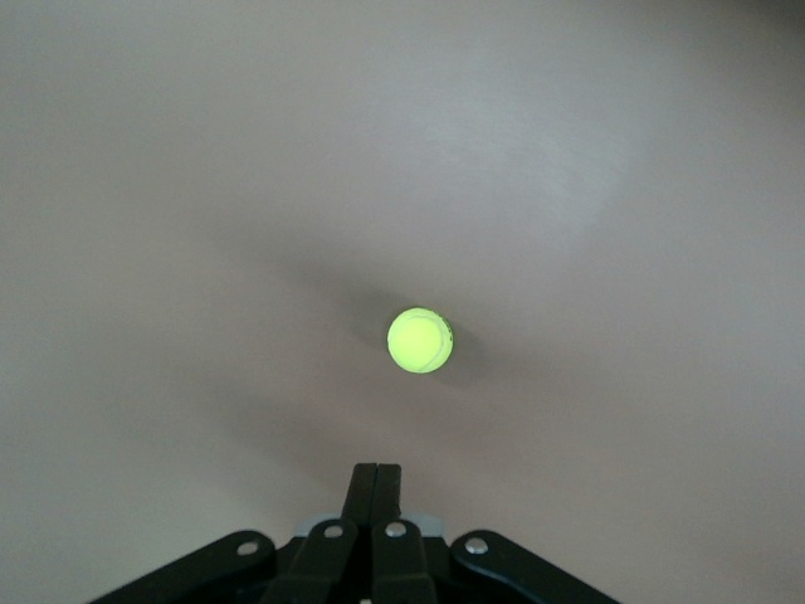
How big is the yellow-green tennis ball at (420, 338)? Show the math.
True size ~ 6.1 cm
Edges: (420, 308), (420, 373)
Size in pixels = 373 - 308 = 65 px
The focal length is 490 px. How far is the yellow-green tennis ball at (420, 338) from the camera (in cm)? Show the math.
Distance = focal length * true size / size in pixels = 490 * 6.1 / 65 = 46.0 cm
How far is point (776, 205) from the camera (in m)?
0.472
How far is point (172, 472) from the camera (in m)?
0.594
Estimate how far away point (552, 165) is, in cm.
48.5
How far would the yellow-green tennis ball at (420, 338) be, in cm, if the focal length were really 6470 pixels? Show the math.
Distance = focal length * true size / size in pixels = 6470 * 6.1 / 65 = 607.2 cm
